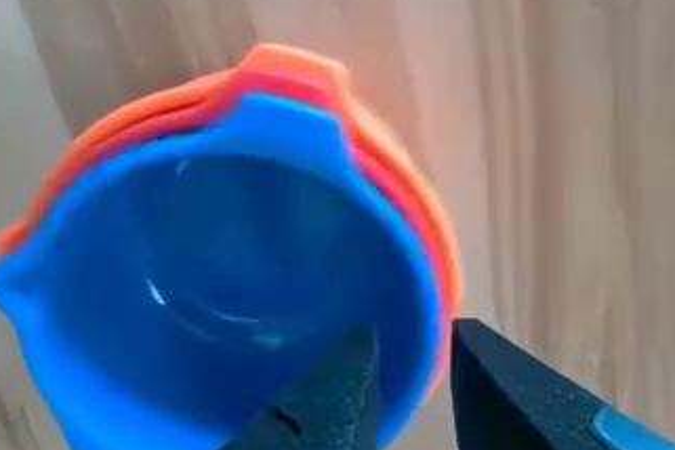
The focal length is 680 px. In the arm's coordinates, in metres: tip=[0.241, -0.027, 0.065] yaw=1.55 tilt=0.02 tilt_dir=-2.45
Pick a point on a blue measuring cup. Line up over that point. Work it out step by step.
Blue measuring cup: pixel (207, 303)
Going straight down, the gripper lands at: (411, 287)
Offset right in the picture ~ -0.047 m
Offset up in the picture ~ -0.017 m
Picture right, in the arm's axes = (cos(yaw), sin(yaw)) = (cos(1.55), sin(1.55)) = (0.021, 1.000)
Picture up, in the arm's axes = (-sin(yaw), cos(yaw)) = (-1.000, 0.021)
Move = offset right * picture right + offset up * picture up = -0.047 * (0.021, 1.000) + (-0.017) * (-1.000, 0.021) = (0.016, -0.047) m
Target = tip + move = (0.241, -0.027) + (0.016, -0.047) = (0.257, -0.074) m
Length of the move = sqrt(0.016**2 + (-0.047)**2) = 0.050 m
Lined up already (within 0.02 m)? 0.050 >= 0.02, so no
